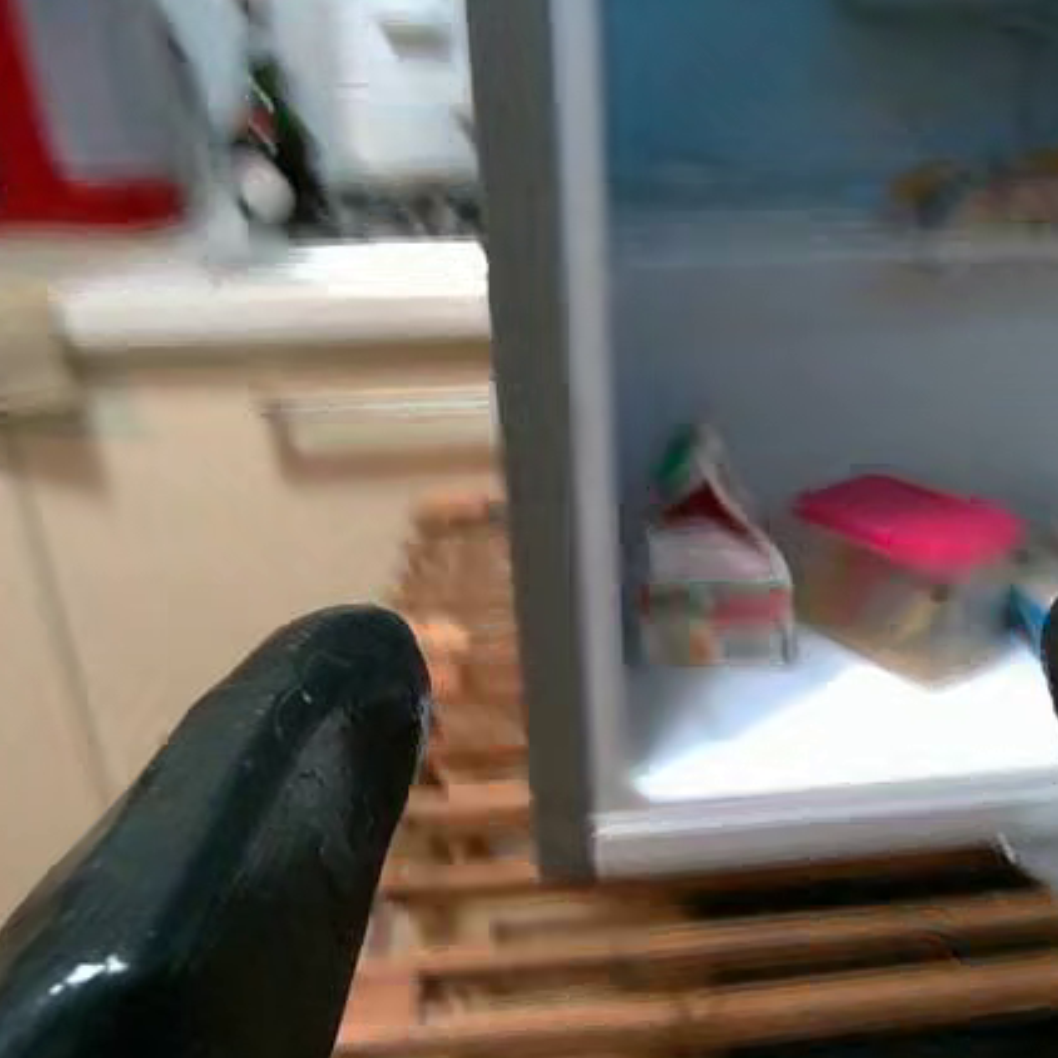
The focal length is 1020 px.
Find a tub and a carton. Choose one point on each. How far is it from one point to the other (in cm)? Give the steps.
Tub: at (901, 560), depth ≈ 45.6 cm
Carton: at (710, 570), depth ≈ 45.5 cm
Gap across the image ≈ 8.5 cm
Depth gap = 45.6 - 45.5 = 0.1 cm
Straight-line distance = √(gap across the image² + depth gap²) = √(8.5² + 0.1²) = 8.5 cm
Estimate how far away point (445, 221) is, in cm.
94.3
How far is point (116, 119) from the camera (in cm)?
95.6
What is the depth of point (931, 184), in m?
0.494
